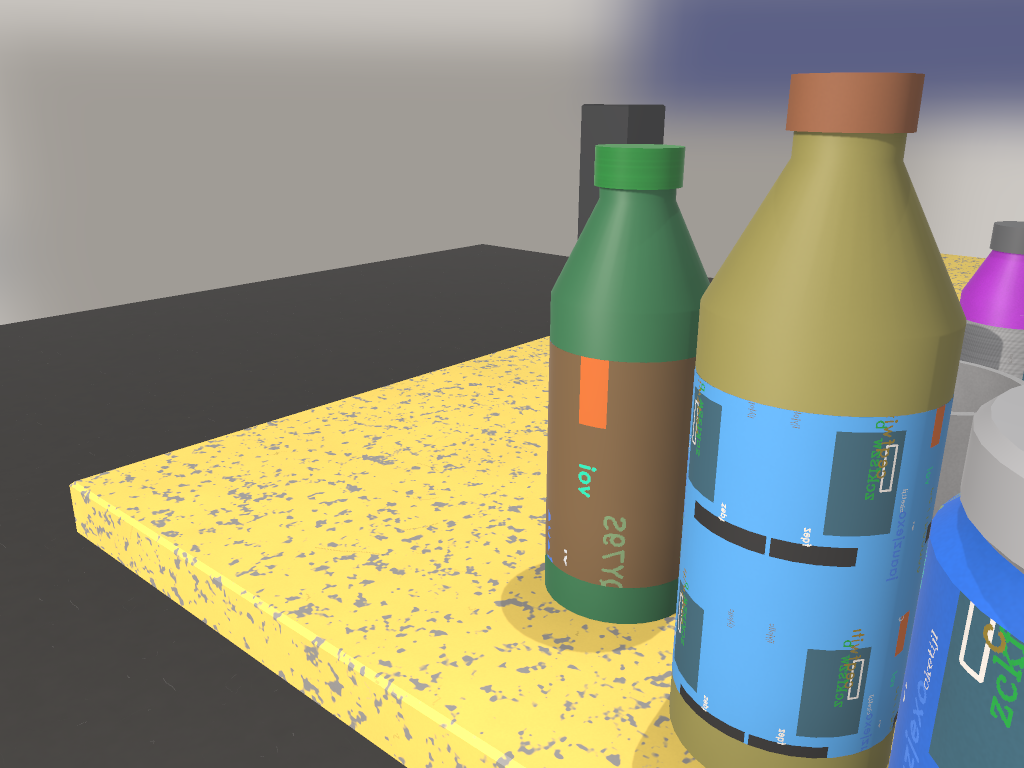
quick check: the bottle at pixel (815, 446) or point (947, 758) closer to cam?
=> Point (947, 758), it seems.
distance from camera to point (241, 767)?
=> 139.9 centimetres.
Would you say point (678, 699) sits under 10 centimetres away from the camera? Write 1 for yes and 0 for no.
=> 0
